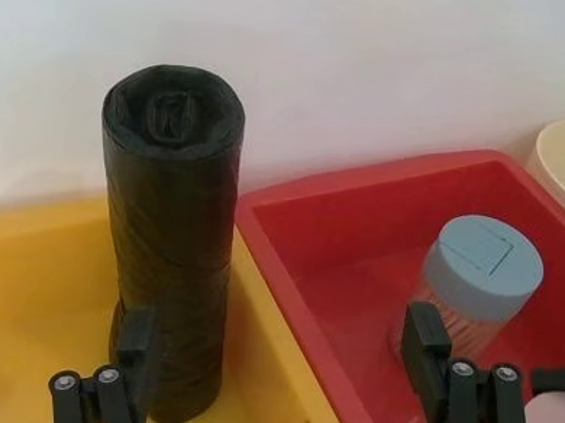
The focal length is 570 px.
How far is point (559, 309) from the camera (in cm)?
33.1
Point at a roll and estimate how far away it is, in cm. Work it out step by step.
Pixel: (173, 242)
Edges: (113, 245), (231, 245)
Apparent size = 231 - 113 = 118 px
Actual size ≈ 4.1 cm
Distance from the camera = focal length · actual size / apparent size = 570 · 4.1 / 118 = 19.8 cm
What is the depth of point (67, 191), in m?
0.261
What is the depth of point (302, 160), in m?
0.304
